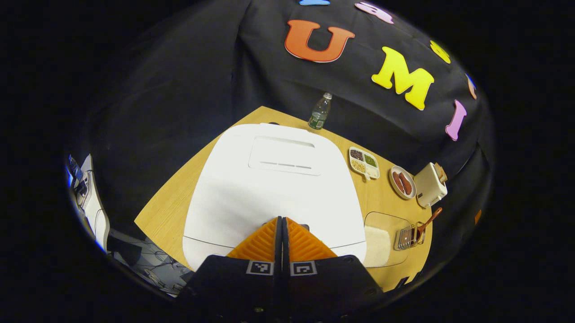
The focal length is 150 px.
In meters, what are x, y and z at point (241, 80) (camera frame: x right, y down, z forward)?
(-0.260, -0.542, 0.662)

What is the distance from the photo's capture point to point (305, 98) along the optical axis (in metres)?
0.658

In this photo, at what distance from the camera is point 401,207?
0.432 metres

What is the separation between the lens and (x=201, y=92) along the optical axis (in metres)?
0.564

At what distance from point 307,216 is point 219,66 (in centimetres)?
84.0

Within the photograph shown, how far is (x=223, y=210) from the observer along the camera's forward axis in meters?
0.156

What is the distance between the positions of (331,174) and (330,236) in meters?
0.119

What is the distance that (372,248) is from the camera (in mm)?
286

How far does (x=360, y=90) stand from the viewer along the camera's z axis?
0.542 metres

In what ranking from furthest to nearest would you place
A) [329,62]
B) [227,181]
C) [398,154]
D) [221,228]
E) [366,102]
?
[398,154]
[366,102]
[329,62]
[227,181]
[221,228]

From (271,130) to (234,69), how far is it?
0.672 metres

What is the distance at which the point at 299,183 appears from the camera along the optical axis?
21.3 centimetres

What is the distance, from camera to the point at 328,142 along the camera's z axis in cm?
30.1

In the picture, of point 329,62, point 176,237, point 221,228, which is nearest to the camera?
point 221,228

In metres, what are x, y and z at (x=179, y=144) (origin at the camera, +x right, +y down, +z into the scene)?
(-0.614, -0.122, 0.649)

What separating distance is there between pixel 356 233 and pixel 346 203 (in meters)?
0.057

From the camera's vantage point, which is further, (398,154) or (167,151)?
(398,154)

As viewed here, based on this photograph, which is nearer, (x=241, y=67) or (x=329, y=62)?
(x=329, y=62)

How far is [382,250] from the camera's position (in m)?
0.282

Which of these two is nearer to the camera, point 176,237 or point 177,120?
point 176,237

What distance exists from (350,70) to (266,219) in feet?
2.439

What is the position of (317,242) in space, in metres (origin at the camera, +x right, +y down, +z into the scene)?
(0.026, 0.075, 0.100)

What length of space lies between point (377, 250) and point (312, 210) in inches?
13.10
